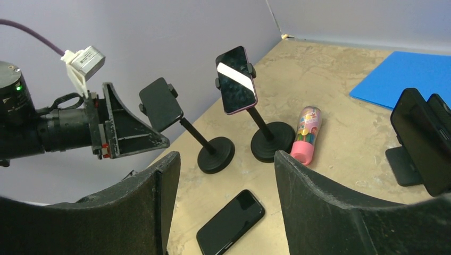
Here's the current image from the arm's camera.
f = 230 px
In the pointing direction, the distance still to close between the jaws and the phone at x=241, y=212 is 8.1 cm.
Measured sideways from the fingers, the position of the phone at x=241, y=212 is 2.6 cm to the right.
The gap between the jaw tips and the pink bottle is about 37.1 cm.
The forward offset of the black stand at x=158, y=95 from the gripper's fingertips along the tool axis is 29.9 cm.
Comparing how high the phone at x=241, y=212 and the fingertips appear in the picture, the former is lower.
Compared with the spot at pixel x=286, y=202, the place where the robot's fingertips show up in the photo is higher.
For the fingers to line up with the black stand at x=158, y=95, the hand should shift 15.5 cm to the left.
